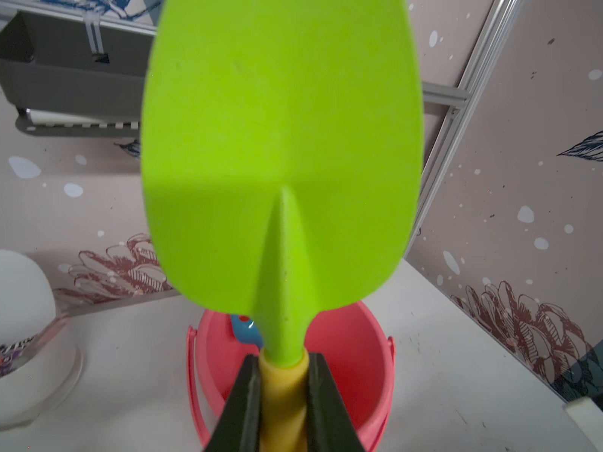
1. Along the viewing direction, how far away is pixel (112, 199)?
0.42 meters
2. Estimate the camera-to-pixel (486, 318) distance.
0.68 meters
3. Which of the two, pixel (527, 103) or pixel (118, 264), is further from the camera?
Pixel (527, 103)
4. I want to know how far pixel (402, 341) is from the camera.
0.53 meters
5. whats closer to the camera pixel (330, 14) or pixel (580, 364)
Pixel (330, 14)
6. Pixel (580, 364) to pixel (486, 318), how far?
0.16 meters
